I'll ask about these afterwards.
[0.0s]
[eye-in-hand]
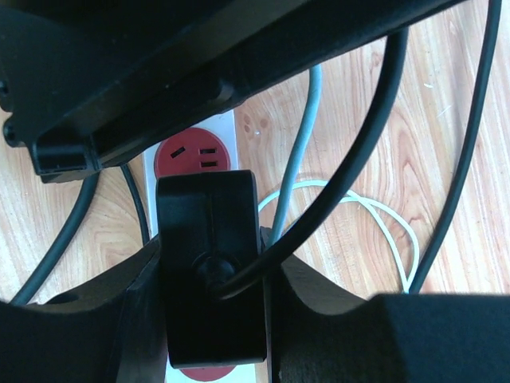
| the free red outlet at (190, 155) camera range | 16.2 cm |
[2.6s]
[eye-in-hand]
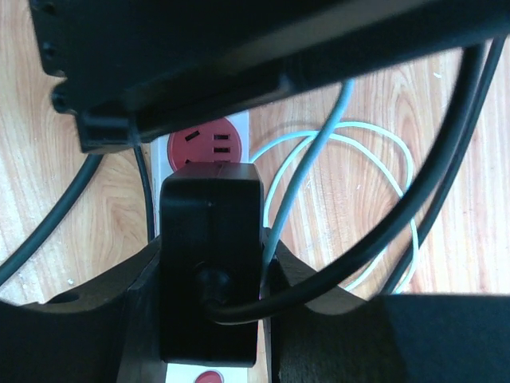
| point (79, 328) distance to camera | 4.9 cm |
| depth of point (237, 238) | 10.1 cm |
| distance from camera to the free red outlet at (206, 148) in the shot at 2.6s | 16.3 cm |
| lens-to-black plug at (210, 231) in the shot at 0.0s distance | 10.2 cm |
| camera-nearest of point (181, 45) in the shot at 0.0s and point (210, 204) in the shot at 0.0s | point (181, 45) in the shot at 0.0s |
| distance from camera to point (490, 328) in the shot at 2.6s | 3.4 cm |
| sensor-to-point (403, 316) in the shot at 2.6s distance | 3.5 cm |
